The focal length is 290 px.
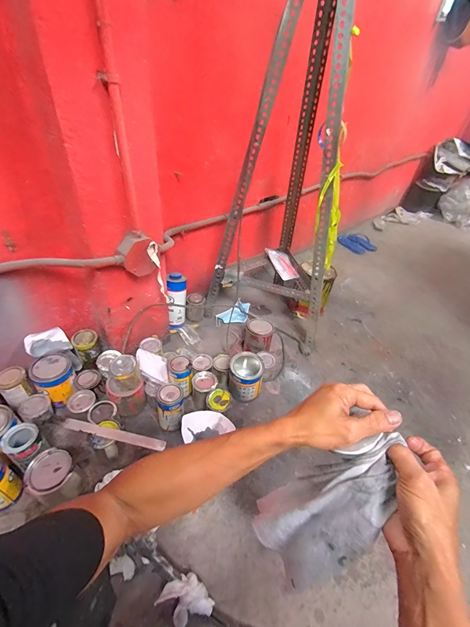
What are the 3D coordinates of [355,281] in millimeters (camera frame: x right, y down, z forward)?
(640, -172, 1543)

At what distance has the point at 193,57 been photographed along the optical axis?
775 millimetres

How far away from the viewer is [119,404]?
0.796 metres

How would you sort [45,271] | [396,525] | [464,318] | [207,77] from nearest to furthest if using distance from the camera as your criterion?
[396,525]
[45,271]
[207,77]
[464,318]

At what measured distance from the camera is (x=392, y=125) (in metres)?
1.724

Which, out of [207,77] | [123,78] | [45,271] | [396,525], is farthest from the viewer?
[207,77]

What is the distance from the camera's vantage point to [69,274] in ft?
2.656

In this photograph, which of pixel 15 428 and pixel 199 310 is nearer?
pixel 15 428

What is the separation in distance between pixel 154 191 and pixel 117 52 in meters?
0.273

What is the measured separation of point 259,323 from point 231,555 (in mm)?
646

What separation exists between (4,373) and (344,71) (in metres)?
1.145

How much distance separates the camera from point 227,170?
1.013m

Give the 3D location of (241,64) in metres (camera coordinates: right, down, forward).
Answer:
(0.020, -0.723, 0.844)

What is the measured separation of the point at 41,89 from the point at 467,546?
4.423 ft

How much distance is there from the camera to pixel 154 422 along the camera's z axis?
830 mm

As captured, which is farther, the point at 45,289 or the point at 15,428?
the point at 45,289

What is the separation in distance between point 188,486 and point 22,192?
0.722 meters

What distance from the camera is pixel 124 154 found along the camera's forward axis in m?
0.641

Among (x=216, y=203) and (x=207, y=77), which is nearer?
(x=207, y=77)

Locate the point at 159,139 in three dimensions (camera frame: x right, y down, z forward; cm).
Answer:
(-21.7, -50.0, 83.6)

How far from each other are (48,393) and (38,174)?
55.3cm

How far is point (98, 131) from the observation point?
23.33 inches

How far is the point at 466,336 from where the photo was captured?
1337 millimetres
